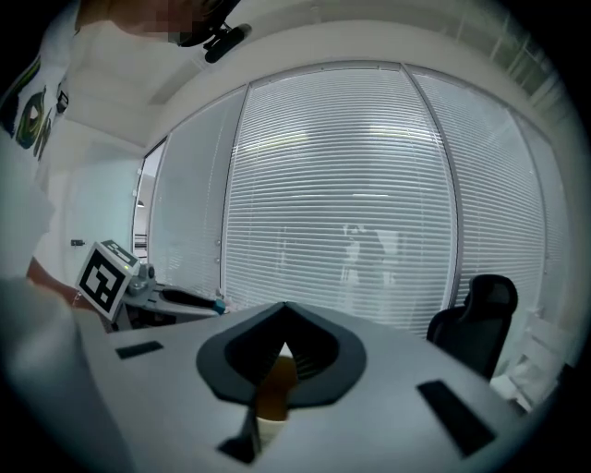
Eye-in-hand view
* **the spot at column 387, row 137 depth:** 47.2 centimeters
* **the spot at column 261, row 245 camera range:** 63.1 centimeters
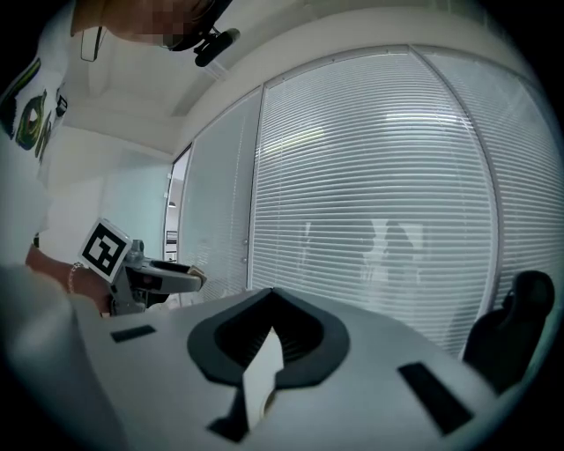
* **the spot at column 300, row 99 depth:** 59.5 centimeters
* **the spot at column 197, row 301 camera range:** 98.6 centimeters
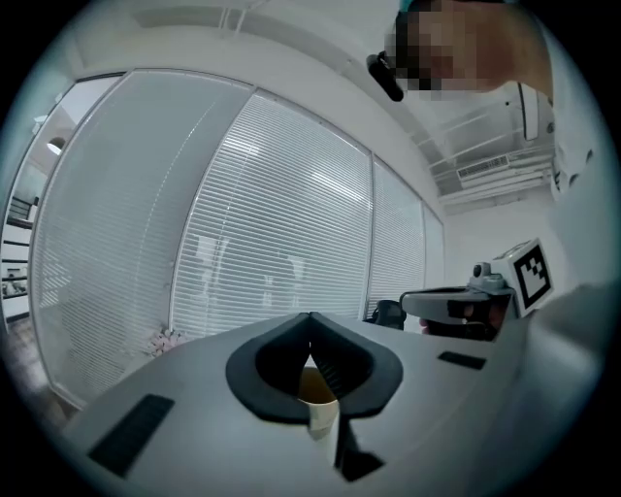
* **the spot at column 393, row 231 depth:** 118.8 centimeters
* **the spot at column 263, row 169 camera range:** 69.0 centimeters
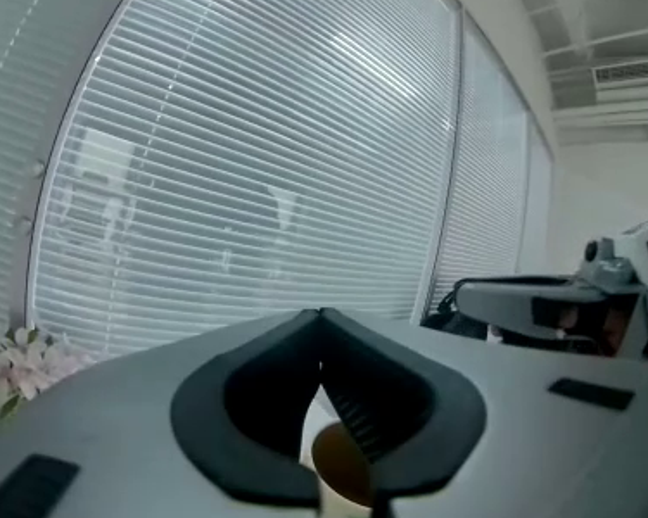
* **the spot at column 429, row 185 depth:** 83.8 centimeters
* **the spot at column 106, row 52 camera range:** 27.6 centimeters
